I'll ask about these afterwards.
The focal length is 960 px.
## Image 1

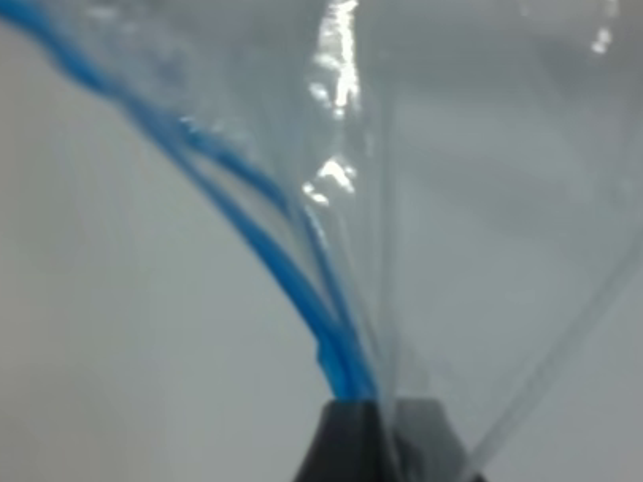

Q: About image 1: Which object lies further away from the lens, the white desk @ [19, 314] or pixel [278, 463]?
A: The white desk @ [19, 314] is further.
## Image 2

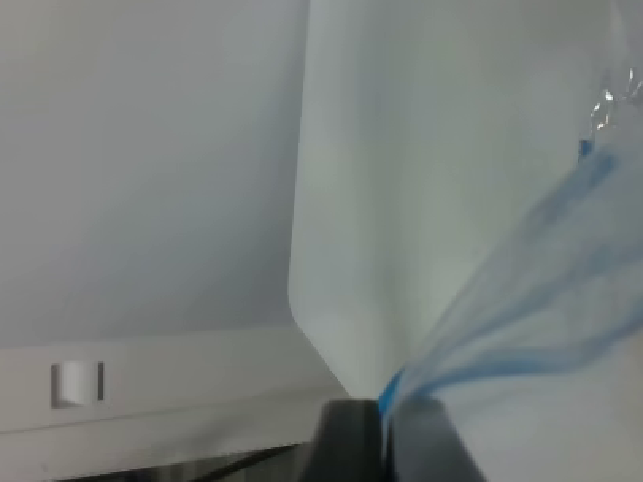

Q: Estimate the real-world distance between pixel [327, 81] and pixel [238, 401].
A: roughly 87.7 cm
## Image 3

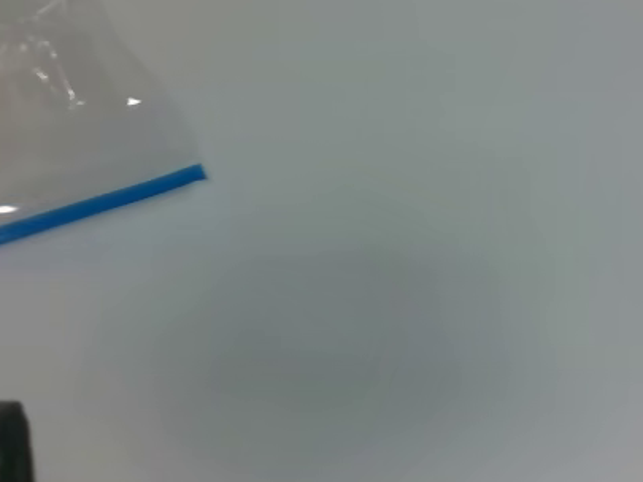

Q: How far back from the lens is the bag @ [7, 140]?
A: It's about 54.1 cm away.
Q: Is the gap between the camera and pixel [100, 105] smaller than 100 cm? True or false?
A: True
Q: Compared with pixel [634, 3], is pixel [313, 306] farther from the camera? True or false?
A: False
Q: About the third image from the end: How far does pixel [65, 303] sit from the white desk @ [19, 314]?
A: approx 3.3 cm
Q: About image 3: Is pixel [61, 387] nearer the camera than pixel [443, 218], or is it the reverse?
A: Pixel [61, 387] is the nearer one.
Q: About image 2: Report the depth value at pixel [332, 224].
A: Roughly 71.8 cm from the viewpoint.
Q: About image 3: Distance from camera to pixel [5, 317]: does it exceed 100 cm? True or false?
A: False
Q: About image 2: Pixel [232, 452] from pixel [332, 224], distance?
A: approx 92.9 cm
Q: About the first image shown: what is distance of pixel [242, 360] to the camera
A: Looks like 25.4 cm.
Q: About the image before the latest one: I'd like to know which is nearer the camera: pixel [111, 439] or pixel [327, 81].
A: Closer: pixel [327, 81]
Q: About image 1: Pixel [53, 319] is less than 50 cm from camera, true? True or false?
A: True
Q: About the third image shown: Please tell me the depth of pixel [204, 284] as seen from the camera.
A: The depth is 47.4 cm.
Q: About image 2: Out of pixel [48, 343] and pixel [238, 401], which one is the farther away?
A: Pixel [238, 401] sits farther back.
